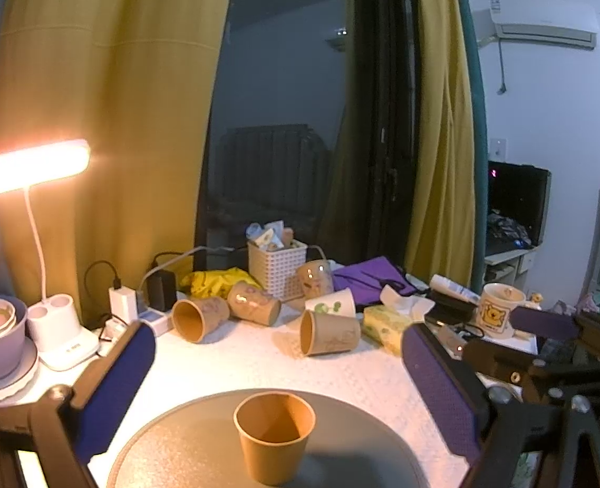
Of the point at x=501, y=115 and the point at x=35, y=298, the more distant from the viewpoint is the point at x=501, y=115.
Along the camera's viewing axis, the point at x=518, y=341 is 510 millimeters out.
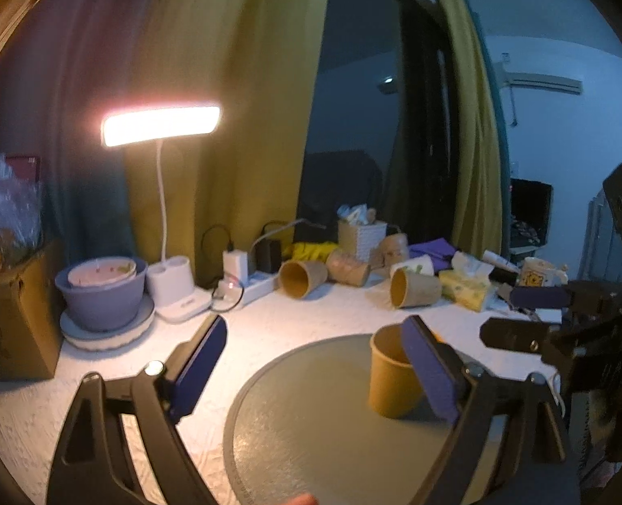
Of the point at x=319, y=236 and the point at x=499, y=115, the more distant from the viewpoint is the point at x=499, y=115.
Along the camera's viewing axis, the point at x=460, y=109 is 895 millimeters out.
